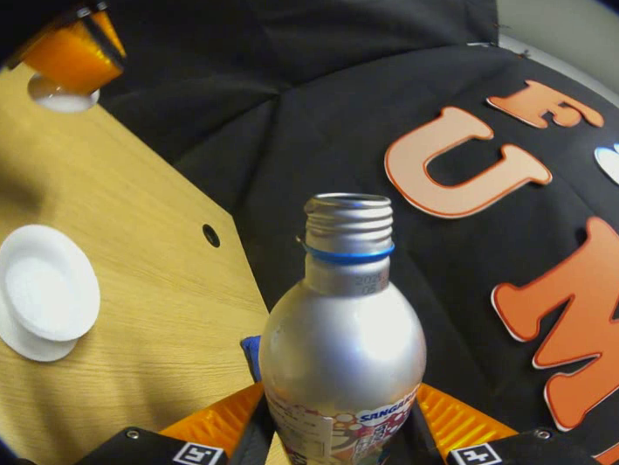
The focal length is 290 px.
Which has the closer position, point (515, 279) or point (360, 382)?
point (360, 382)

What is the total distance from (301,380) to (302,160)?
2.089 feet

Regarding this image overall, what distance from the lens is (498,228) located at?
1.320 ft

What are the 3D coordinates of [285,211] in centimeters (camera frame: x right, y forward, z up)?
(-5.2, 62.0, 5.2)

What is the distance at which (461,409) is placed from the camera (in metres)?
0.083

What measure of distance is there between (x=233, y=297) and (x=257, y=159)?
1.389ft

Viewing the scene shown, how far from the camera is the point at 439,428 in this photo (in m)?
0.072

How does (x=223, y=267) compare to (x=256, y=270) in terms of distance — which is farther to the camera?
(x=256, y=270)

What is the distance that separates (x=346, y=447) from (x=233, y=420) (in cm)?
4.7

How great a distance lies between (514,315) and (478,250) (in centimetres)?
13.6

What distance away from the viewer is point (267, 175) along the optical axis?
68.5 cm

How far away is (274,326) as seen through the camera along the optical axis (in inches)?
3.42

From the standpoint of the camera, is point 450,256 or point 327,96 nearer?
point 450,256

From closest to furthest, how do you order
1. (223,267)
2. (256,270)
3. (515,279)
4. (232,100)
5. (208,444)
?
(208,444) < (515,279) < (223,267) < (256,270) < (232,100)

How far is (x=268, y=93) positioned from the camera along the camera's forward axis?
71.9 centimetres

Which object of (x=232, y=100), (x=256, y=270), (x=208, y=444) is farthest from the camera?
(x=232, y=100)

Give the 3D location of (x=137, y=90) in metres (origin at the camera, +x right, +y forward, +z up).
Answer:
(-0.500, 0.590, 0.476)

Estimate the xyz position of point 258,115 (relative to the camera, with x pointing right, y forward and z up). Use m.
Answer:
(-0.150, 0.737, 0.380)

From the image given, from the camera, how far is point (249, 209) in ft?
2.209

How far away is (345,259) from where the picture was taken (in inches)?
3.02

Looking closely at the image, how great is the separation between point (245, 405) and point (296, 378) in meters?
0.052

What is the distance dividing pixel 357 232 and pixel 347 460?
10.4cm

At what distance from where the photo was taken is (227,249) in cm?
57.5
